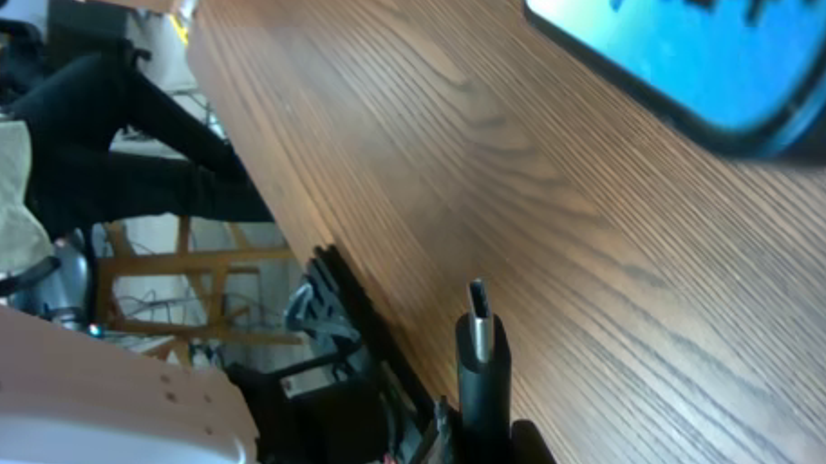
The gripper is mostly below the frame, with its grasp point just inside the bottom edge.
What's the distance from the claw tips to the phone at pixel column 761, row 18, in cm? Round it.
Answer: Approx. 8 cm.
